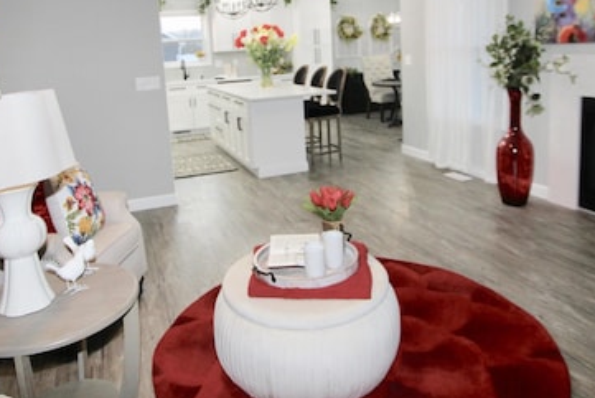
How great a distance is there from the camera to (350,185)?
18.2 ft

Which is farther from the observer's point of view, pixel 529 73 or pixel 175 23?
pixel 175 23

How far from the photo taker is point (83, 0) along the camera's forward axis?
4.50 meters

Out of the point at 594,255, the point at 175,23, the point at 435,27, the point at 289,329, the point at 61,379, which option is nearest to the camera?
the point at 289,329

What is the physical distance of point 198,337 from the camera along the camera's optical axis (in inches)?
110

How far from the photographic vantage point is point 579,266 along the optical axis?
351cm

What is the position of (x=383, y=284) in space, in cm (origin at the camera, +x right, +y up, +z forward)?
(35, -35, 231)

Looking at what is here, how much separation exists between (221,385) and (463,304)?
136 centimetres

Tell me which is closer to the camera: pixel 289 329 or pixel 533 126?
pixel 289 329

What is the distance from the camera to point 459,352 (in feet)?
8.45

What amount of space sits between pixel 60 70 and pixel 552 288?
4.07 m

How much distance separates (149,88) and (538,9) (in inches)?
135

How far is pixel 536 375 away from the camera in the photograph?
7.92 feet

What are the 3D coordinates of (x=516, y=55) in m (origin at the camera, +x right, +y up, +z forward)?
(1.74, 1.15, 4.35)

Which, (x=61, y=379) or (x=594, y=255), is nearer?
(x=61, y=379)

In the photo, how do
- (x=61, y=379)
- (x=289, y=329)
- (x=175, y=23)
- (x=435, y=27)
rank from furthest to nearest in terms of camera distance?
(x=175, y=23) → (x=435, y=27) → (x=61, y=379) → (x=289, y=329)

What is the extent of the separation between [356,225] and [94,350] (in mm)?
2269

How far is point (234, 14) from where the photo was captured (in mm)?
7126

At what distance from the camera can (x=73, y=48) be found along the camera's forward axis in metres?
4.55

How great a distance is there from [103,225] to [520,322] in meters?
2.31

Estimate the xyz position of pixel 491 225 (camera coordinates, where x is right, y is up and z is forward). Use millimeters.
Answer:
(1475, -189, 4281)

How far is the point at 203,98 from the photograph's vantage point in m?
9.32

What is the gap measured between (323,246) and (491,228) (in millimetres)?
2308
